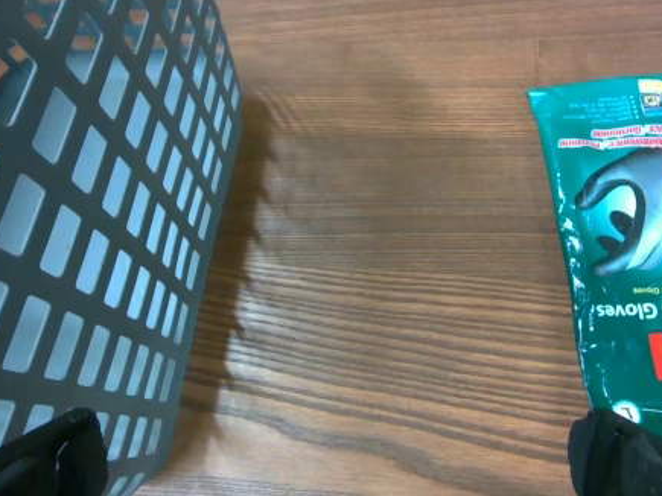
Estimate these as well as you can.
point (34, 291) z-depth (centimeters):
18.4
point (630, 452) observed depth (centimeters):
7.8
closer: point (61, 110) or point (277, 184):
point (61, 110)
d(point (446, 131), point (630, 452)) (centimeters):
35.5
